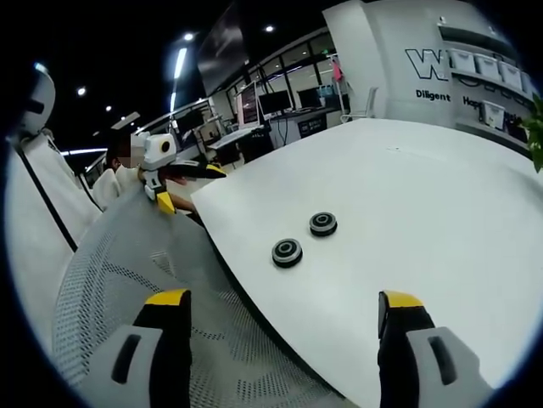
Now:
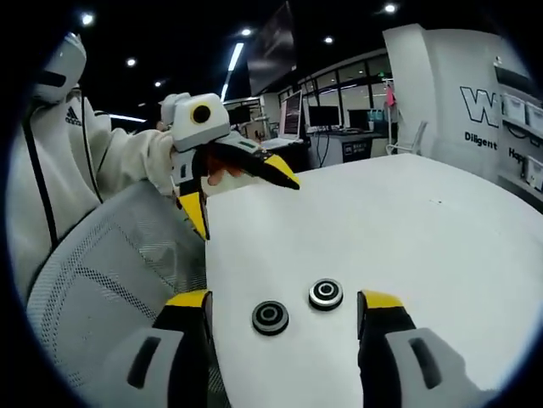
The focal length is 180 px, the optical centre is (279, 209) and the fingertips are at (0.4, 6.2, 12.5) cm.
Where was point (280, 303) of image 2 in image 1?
[292, 238]
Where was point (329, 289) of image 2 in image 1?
[324, 218]
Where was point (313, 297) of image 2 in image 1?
[313, 226]
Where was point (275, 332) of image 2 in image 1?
[293, 262]
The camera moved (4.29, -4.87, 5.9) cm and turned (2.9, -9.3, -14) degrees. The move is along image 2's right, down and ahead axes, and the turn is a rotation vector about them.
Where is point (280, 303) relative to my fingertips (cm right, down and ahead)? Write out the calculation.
Match in image 1: (292, 238)
Lens distortion: too large to triangulate
Depth by eye ≈ 19.3 cm
Right of the camera ≈ 0.1 cm
Down from the camera ≈ 11.1 cm
Offset = (right, down, depth) - fingertips = (0.1, 11.1, 19.3) - (0.4, 6.2, 12.5) = (-0.3, 4.9, 6.8) cm
Between the fingers? no
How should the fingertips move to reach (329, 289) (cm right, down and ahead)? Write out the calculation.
Match in image 1: (324, 218)
Lens distortion: too large to triangulate
Depth by eye ≈ 19.8 cm
Right of the camera ≈ 6.1 cm
Down from the camera ≈ 9.8 cm
Offset = (right, down, depth) - fingertips = (6.1, 9.8, 19.8) - (0.4, 6.2, 12.5) = (5.7, 3.6, 7.3) cm
Between the fingers? no
